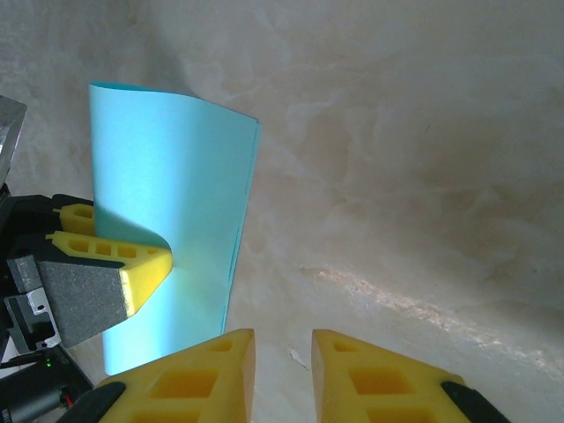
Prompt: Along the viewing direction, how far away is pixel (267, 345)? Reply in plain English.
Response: Along the camera's viewing axis, pixel (267, 345) is 17 centimetres out.

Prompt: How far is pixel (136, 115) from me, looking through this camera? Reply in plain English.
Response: The distance between the lens and pixel (136, 115) is 16 centimetres.

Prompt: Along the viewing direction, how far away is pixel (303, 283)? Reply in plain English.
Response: Pixel (303, 283) lies at roughly 15 centimetres from the camera.

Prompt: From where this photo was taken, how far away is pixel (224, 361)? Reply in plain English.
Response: The distance between the lens and pixel (224, 361) is 7 centimetres.

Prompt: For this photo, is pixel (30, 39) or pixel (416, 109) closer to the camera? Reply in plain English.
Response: In this photo, of pixel (30, 39) and pixel (416, 109), the one closer to the camera is pixel (416, 109).

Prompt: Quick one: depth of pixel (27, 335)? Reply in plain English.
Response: Pixel (27, 335) has a depth from the camera of 17 centimetres.

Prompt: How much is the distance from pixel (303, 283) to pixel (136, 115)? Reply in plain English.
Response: Pixel (303, 283) and pixel (136, 115) are 11 centimetres apart.

